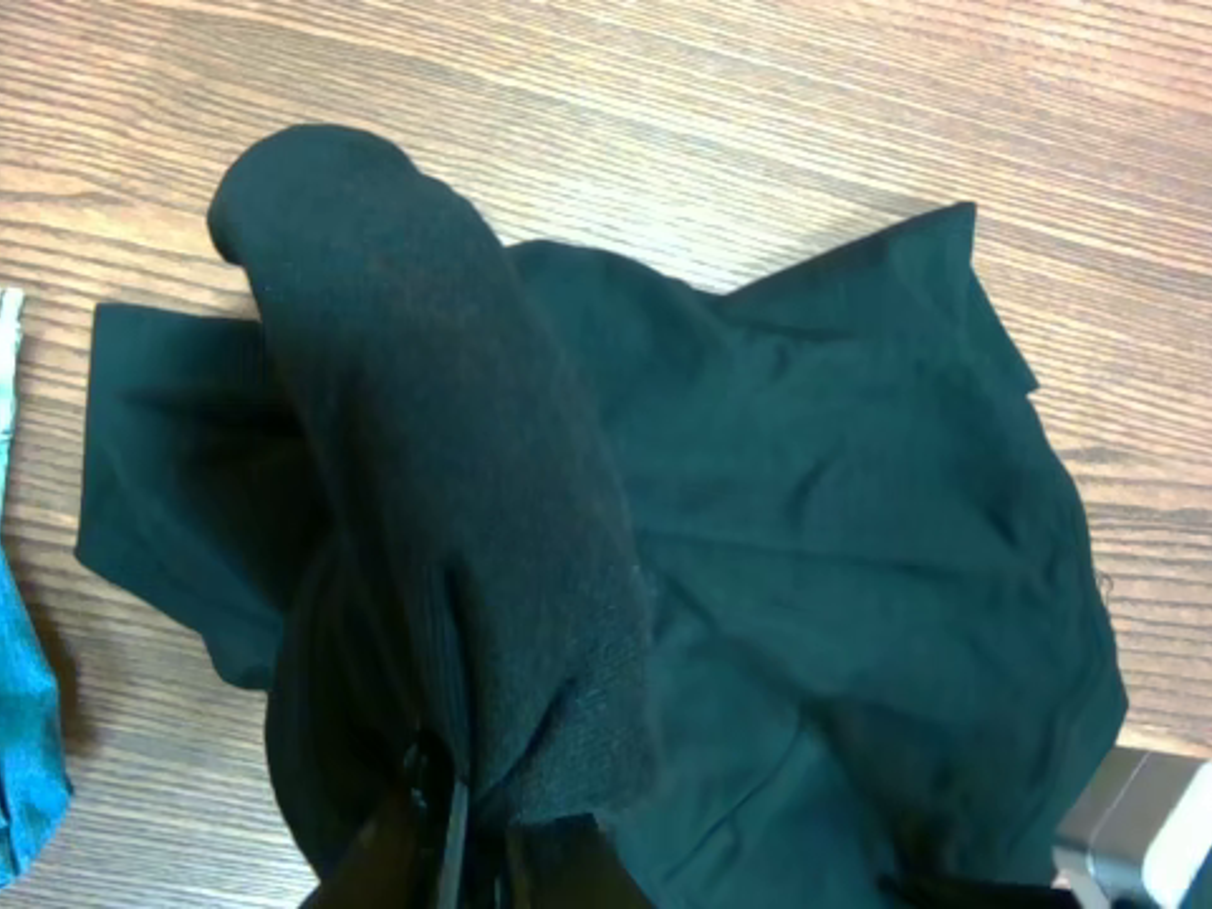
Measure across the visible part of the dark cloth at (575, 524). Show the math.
Physical size ≈ 41.4 cm
Endpoints: (87, 474), (1092, 577)
Apparent size = sqrt((1092 - 87)^2 + (577 - 474)^2) = 1010 px
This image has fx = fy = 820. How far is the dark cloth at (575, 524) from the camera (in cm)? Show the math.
Depth = focal length * physical size / apparent size = 820 * 41.4 / 1010 = 33.6 cm
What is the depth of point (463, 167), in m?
0.337
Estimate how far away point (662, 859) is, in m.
0.308
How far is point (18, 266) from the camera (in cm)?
30.4
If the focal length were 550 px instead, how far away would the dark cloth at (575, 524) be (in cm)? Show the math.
Depth = focal length * physical size / apparent size = 550 * 41.4 / 1010 = 22.5 cm
